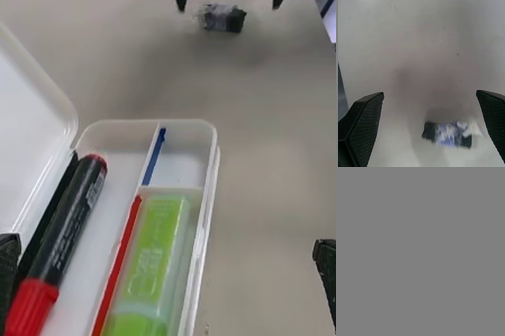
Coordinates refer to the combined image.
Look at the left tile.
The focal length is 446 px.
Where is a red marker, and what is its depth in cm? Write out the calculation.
Position in the image: (57, 247)
Edges: (39, 248), (69, 262)
Size in pixels = √((69 - 39)² + (262 - 248)²) = 33 px
True size ≈ 1.6 cm
Depth = focal length × true size / size in pixels = 446 × 1.6 / 33 = 21.6 cm
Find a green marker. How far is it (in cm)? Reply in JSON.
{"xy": [144, 300], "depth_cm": 19.7}
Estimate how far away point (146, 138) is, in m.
0.295
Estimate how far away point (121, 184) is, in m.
0.271
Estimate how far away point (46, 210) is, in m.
0.251
